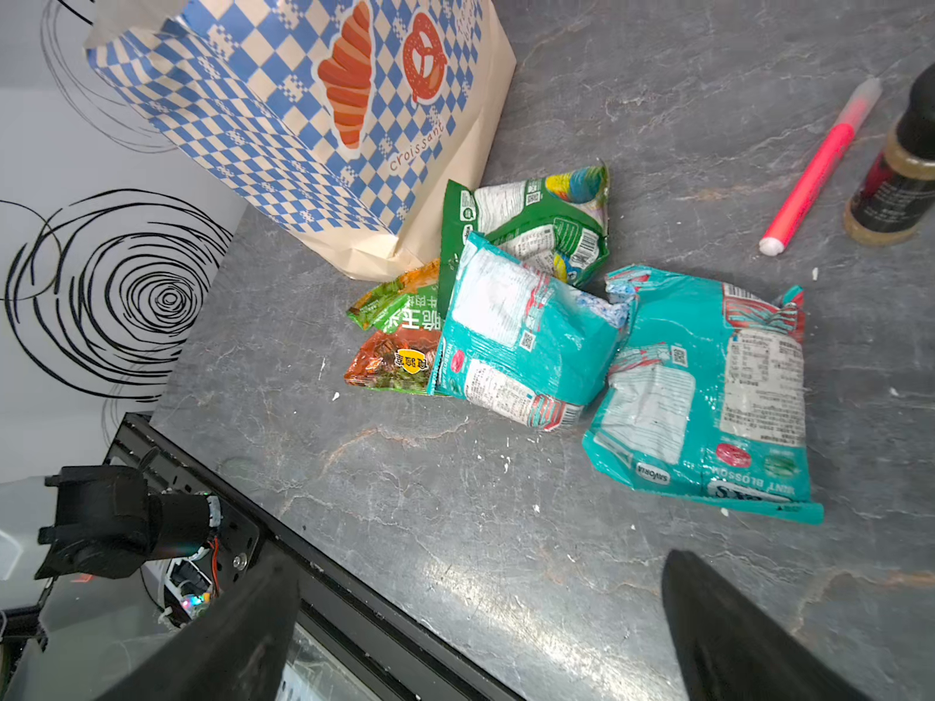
Query: If you pan a magnifier downward starting at the photo's top edge, which of the red marker pen at (866, 93) or the green packet at (539, 217) does it pass over first?
Result: the red marker pen
Query: If the gripper swept sideways toward the green packet at (539, 217), which of its sides, right or left, would the gripper reach first, as seen from the camera?
Result: left
Query: When pixel columns are numbered from the left, which object has the smaller column index, the red marker pen at (866, 93) or the teal packet at (699, 424)?
Result: the teal packet
Query: Which way must the camera pan, right or left, for the teal packet at (699, 424) to leave the frame without ever passing the middle?
Result: left
Query: In a selfie-style mirrored version of this photo, is the red marker pen at (866, 93) on the left side?
Result: yes
